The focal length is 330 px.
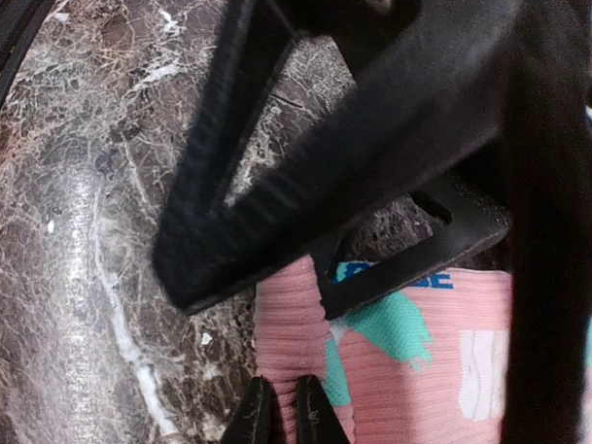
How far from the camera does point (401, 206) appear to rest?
153mm

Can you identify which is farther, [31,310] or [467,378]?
[467,378]

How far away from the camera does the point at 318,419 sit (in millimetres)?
69

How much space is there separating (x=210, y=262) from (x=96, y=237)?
0.233 feet

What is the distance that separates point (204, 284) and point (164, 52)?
0.14 m

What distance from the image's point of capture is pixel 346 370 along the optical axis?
10.7 cm

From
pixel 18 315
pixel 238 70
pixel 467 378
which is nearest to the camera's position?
pixel 238 70

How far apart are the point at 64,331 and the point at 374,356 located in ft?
0.35

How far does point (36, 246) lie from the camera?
9.5 centimetres

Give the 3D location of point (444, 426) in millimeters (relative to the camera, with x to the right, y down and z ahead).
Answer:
(60, 81, 107)

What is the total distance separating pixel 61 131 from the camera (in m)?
0.12

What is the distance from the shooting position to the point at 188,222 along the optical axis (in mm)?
64

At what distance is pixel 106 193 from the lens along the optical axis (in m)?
0.11

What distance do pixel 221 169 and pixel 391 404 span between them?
9.9cm

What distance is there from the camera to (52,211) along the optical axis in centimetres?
10.2

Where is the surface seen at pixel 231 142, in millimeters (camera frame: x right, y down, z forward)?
(-13, -16, 64)

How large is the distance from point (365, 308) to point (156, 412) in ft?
0.27

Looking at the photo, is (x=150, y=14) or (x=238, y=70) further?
(x=150, y=14)

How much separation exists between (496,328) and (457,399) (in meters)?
0.04

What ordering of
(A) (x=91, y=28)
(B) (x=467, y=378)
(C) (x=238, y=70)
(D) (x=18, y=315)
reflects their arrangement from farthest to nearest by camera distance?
(A) (x=91, y=28) → (B) (x=467, y=378) → (D) (x=18, y=315) → (C) (x=238, y=70)

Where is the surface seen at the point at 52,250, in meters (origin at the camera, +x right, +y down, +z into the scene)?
(-0.087, 0.010, 0.097)

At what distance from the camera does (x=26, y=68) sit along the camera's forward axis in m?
0.12

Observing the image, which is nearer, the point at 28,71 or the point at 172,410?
the point at 172,410
